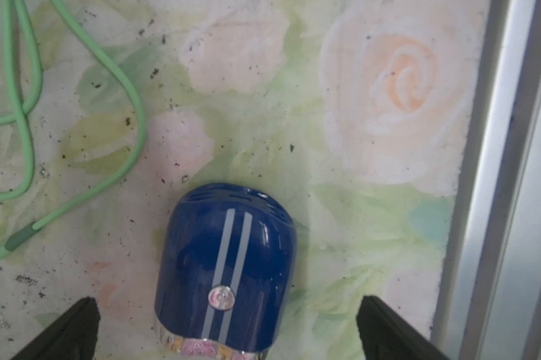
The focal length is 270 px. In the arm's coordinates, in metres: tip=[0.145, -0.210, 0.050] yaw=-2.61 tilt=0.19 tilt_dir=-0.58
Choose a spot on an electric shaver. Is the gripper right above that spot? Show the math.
Electric shaver: at (226, 262)
Going straight down, the gripper lands at: (233, 299)
Gap right in the image ≈ -0.004 m
Gap up in the image ≈ 0.014 m
Image right, in the arm's axes = (cos(yaw), sin(yaw)) = (cos(-2.61), sin(-2.61)) = (-0.862, -0.507)
Image up, in the arm's axes = (-sin(yaw), cos(yaw)) = (0.507, -0.862)
Move = gap right * image right + gap up * image up = -0.004 * (-0.862, -0.507) + 0.014 * (0.507, -0.862) = (0.011, -0.010) m
Target = tip + move = (0.145, -0.210) + (0.011, -0.010) = (0.156, -0.220) m
Length of the move = sqrt(0.011^2 + (-0.010)^2) = 0.015 m
Lined up (within 0.02 m)? 0.015 < 0.02, so yes
